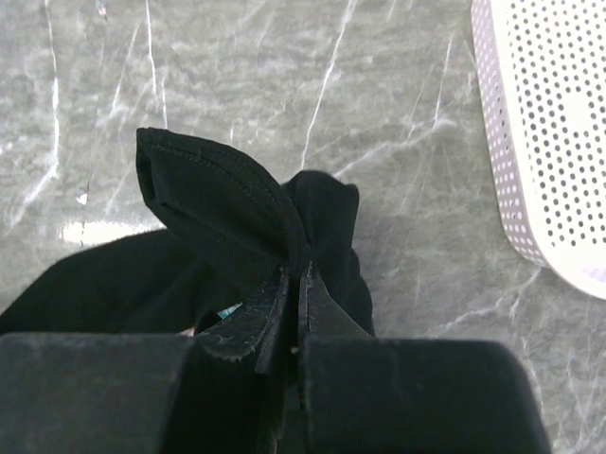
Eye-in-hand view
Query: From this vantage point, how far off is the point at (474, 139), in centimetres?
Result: 37.3
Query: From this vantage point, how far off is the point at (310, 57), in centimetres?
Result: 37.8
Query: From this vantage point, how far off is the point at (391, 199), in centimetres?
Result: 36.5
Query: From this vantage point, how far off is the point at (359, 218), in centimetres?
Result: 36.2
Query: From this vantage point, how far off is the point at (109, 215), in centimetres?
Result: 35.7
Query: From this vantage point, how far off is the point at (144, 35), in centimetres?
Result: 37.6
